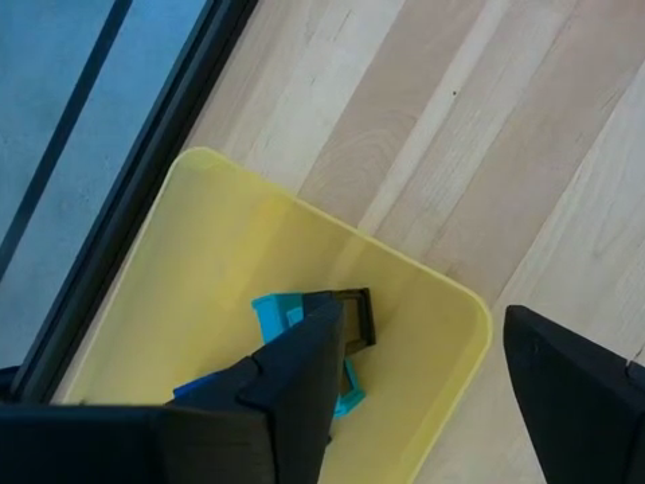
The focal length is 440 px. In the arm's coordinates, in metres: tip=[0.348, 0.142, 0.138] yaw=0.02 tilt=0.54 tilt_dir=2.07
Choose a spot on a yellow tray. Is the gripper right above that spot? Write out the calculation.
Yellow tray: at (237, 242)
Spot straight below the gripper: (469, 309)
Gap right in the image ≈ -0.153 m
Gap up in the image ≈ 0.044 m
Image right, in the arm's axes = (cos(yaw), sin(yaw)) = (cos(0.02), sin(0.02)) = (1.000, 0.020)
Image up, in the arm's axes = (-sin(yaw), cos(yaw)) = (-0.020, 1.000)
Move = gap right × image right + gap up × image up = -0.153 × (1.000, 0.020) + 0.044 × (-0.020, 1.000) = (-0.154, 0.041) m
Target = tip + move = (0.348, 0.142) + (-0.154, 0.041) = (0.194, 0.183) m
Distance to move = √((-0.154)² + 0.041²) = 0.159 m
Lined up (within 0.02 m)? 0.159 ≥ 0.02, so no
